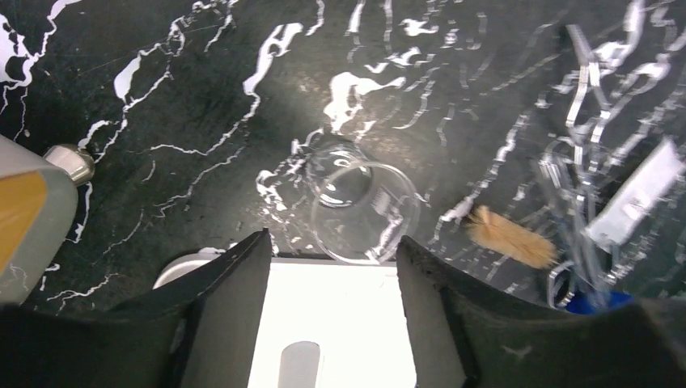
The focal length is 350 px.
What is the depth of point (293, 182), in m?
0.240
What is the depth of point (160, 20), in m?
0.195
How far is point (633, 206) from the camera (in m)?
0.298
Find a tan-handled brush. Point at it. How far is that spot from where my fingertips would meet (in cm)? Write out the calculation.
Where the fingertips would meet: at (331, 239), depth: about 14.9 cm
Tan-handled brush: at (496, 234), depth: about 25.6 cm
Ahead = object depth - fingertip depth = 25.6 - 14.9 = 10.7 cm
Right of the fingertips: about 12.0 cm
Down from the fingertips: about 0.9 cm
Straight-line distance = sqrt(ahead^2 + right^2 + down^2) = sqrt(10.7^2 + 12.0^2 + 0.9^2) = 16.1 cm
